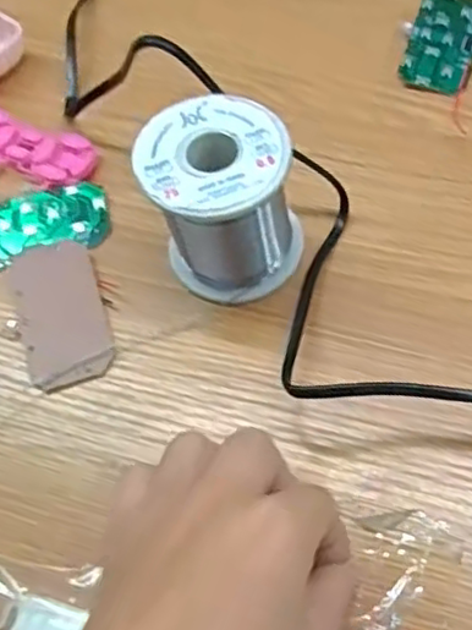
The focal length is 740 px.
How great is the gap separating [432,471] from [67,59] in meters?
0.298

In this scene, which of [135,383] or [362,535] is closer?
[362,535]

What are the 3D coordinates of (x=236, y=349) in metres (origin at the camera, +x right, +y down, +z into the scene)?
(0.001, 0.016, 0.339)

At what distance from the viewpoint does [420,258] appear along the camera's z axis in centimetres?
34.8

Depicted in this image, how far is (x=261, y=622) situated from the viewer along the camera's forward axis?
0.196m

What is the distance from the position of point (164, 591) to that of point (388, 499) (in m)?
0.116

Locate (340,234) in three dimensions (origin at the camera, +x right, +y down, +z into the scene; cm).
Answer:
(5.1, -3.8, 36.0)

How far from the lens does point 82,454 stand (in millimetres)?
324

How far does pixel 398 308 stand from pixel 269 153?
8.9 centimetres

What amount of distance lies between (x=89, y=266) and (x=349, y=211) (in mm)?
125

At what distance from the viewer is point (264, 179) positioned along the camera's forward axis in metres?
0.307

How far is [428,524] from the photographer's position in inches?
11.05

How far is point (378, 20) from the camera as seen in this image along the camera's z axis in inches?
16.78

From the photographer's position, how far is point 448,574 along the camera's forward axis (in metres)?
0.270

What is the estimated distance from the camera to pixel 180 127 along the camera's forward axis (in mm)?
324

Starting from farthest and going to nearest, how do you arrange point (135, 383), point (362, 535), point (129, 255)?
point (129, 255) > point (135, 383) > point (362, 535)

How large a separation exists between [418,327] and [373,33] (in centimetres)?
18.0

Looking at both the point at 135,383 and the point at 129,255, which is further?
the point at 129,255

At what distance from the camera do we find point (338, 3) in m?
0.439

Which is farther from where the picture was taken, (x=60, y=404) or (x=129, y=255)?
(x=129, y=255)

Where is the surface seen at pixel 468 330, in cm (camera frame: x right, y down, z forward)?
(10.6, 0.7, 32.7)

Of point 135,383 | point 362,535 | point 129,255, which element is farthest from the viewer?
point 129,255

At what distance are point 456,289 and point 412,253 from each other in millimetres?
27
